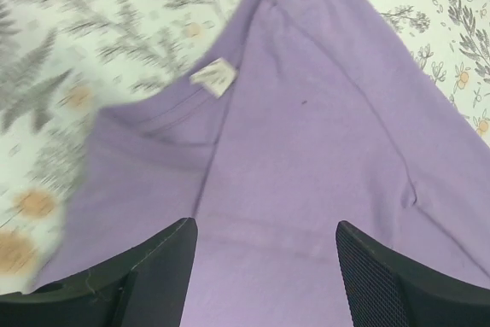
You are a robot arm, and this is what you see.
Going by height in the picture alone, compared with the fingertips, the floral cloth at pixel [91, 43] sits higher.
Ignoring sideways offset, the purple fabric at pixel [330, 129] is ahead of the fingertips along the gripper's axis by 14.8cm.
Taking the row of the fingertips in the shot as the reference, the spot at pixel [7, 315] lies below it.
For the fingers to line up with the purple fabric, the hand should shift 5.7cm right.
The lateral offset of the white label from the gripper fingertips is 3.8cm left.
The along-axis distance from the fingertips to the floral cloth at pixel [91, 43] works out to 14.3cm.
